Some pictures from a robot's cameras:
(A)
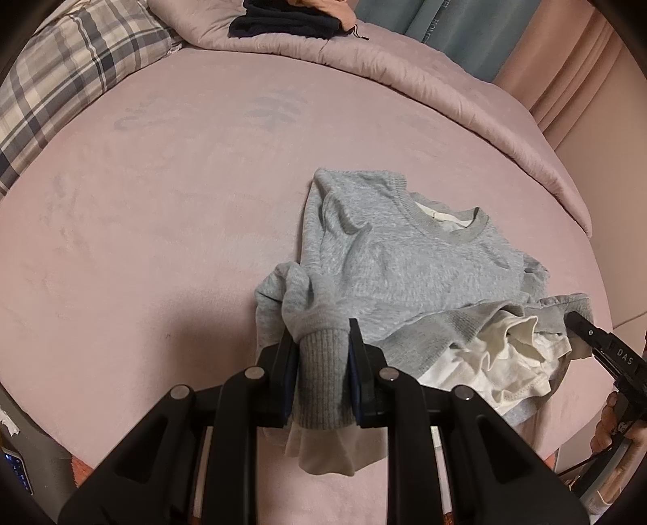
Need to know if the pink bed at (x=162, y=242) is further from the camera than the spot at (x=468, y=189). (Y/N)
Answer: N
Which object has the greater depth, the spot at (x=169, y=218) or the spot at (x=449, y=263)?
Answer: The spot at (x=449, y=263)
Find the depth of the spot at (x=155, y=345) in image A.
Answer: ~14.3 cm
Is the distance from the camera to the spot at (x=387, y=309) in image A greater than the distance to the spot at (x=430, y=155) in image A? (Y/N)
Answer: N
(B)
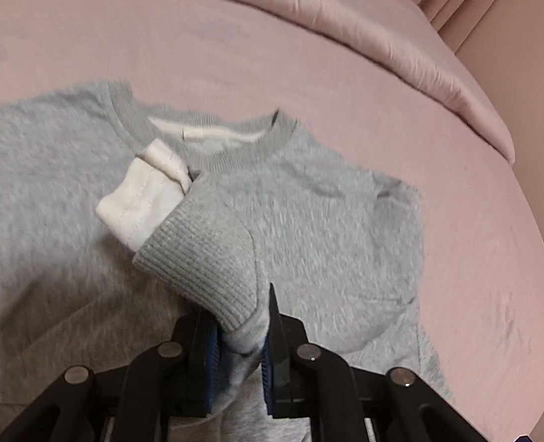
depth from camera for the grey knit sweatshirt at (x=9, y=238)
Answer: ~12.2 cm
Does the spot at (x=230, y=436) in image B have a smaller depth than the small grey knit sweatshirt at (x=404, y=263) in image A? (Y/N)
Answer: Y
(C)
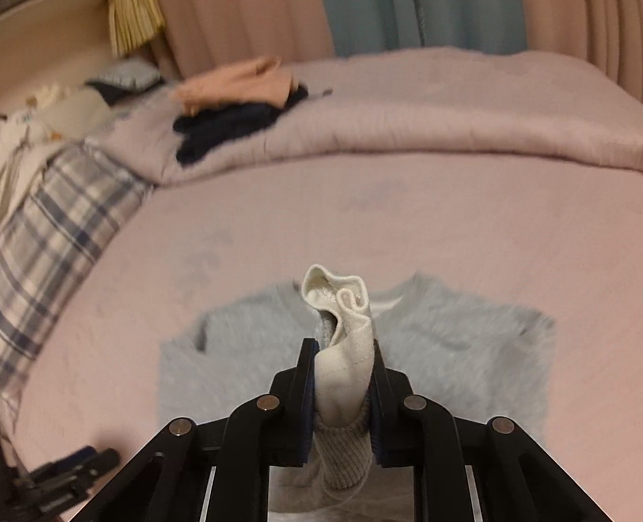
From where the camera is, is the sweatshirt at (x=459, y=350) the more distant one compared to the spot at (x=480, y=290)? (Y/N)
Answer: N
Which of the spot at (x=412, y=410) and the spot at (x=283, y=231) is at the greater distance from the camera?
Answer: The spot at (x=283, y=231)
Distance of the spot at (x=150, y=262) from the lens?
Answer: ~48.1 cm
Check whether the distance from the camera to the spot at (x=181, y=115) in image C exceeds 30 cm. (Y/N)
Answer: Y
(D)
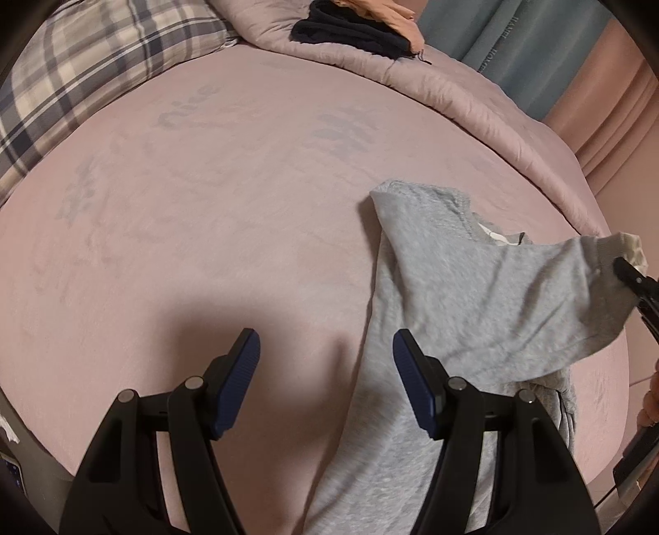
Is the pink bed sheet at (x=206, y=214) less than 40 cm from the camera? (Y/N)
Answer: Y
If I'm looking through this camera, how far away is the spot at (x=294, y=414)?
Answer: ~14.2 cm
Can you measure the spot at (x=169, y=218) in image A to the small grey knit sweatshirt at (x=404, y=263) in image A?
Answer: ~21.6 cm
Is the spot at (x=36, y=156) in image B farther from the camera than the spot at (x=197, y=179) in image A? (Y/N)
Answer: N
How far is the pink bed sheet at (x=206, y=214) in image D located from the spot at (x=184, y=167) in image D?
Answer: ~7.4 cm
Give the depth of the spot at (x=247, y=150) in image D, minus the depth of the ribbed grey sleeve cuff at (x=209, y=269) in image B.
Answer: 15.4 cm
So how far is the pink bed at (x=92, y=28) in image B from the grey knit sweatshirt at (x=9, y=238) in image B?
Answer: ~24.7 cm
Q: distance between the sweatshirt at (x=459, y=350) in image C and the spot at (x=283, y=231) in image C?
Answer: ~29.3 cm
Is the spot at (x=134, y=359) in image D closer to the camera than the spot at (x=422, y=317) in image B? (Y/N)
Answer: Y
